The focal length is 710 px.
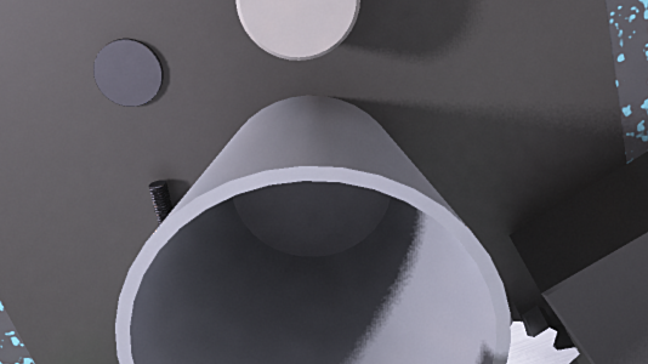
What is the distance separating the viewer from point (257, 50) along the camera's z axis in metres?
0.21

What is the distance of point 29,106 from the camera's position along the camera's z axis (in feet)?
0.72

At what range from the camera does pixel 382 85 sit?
218mm

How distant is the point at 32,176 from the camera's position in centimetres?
22.8

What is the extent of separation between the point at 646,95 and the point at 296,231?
0.12 m

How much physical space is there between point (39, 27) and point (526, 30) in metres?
0.14

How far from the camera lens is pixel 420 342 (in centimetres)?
18.3

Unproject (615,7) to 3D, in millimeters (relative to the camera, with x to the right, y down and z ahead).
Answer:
(85, -51, 211)

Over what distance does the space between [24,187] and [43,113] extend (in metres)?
0.03

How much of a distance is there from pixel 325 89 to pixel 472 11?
1.92 inches

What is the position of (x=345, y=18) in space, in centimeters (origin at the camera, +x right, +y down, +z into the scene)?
(0.5, -4.1, 17.9)

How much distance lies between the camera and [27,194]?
0.23 metres

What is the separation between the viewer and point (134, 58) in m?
0.21

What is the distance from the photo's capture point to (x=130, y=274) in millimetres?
140
